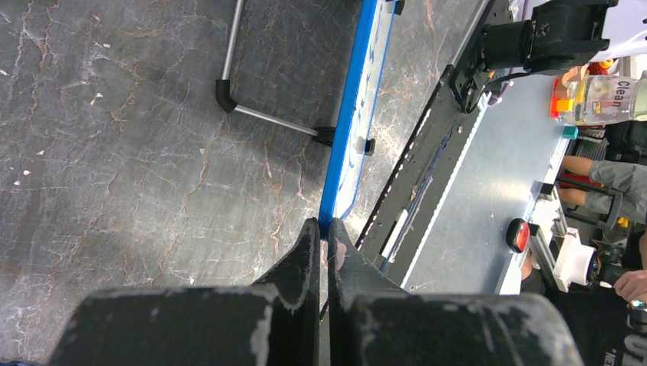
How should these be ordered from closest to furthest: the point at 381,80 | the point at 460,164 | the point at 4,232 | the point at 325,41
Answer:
the point at 4,232, the point at 325,41, the point at 381,80, the point at 460,164

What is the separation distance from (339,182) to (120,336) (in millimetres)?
105

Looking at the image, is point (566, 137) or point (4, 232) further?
point (566, 137)

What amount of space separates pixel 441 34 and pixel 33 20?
41.9 cm

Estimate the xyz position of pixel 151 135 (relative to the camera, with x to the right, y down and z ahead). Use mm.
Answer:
(-121, -33, 234)

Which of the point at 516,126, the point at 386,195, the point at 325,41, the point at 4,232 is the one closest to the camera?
the point at 4,232

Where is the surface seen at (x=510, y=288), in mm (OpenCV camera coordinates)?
(410, 232, 715)

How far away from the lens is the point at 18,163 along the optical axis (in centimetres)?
19.3

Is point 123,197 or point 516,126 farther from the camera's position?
point 516,126

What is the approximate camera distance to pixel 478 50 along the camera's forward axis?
47.9 cm

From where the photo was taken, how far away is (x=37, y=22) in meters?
0.188

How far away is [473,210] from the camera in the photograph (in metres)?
0.576

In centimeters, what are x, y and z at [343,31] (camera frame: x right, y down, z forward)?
(2.0, -15.0, 32.8)

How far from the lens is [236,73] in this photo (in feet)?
0.870

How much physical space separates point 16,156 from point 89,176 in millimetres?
36

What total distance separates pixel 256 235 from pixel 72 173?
146 mm

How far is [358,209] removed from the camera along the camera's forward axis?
15.20 inches

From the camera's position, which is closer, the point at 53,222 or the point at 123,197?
the point at 53,222

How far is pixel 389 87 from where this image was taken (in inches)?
15.20

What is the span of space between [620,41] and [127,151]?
51.0 cm

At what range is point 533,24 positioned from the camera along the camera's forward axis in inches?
16.67

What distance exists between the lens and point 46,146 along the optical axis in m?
0.199

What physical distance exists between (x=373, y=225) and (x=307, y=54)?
0.705 feet
